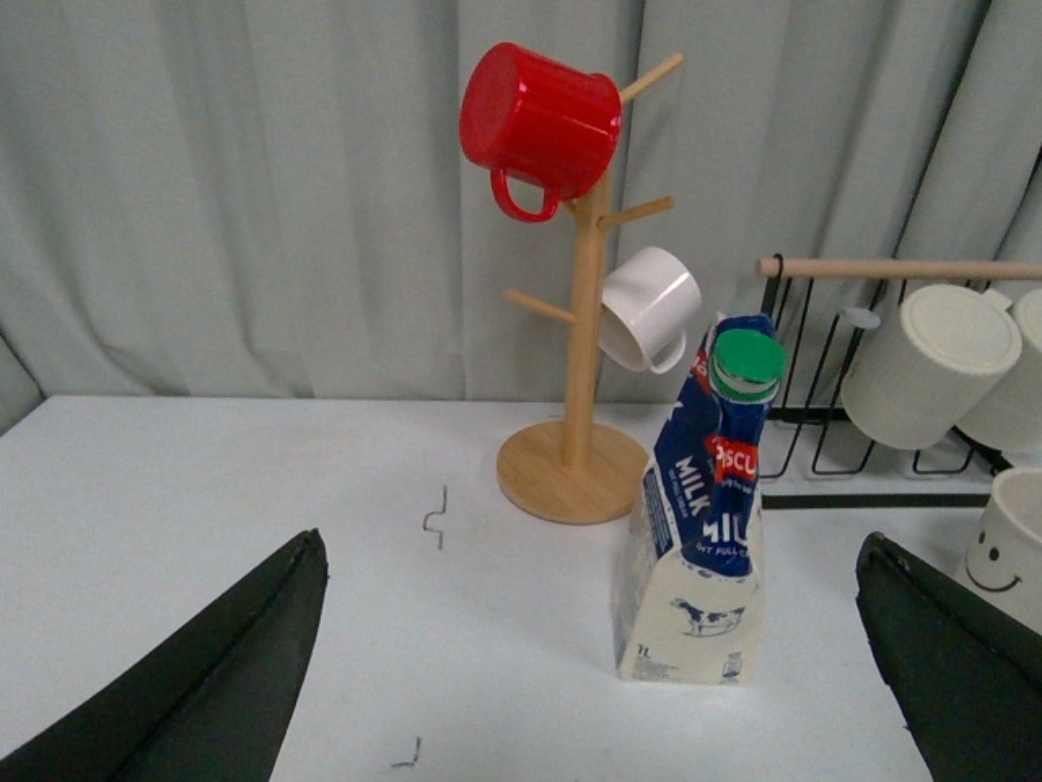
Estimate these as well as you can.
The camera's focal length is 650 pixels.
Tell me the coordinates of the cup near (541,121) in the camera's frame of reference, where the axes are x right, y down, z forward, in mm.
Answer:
(11, -146, 339)
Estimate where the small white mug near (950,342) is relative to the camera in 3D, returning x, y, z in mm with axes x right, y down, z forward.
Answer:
(271, -37, 406)
